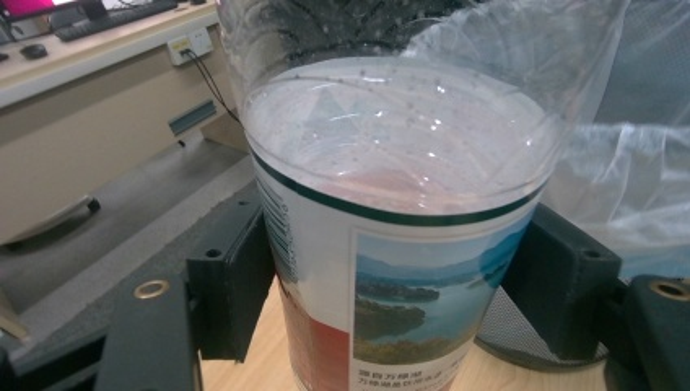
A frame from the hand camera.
> Does the bottle at pixel (399, 245) fall at a range of less than 10 centimetres from the camera?
yes
> If I drew a straight line from the spot at (100, 23) to the spot at (64, 150), how long would it be? Roughly is fine. Spell it out.
fifty-two centimetres
> which of the spot at (594, 163) and the spot at (140, 263) does the camera see from farther away
the spot at (140, 263)
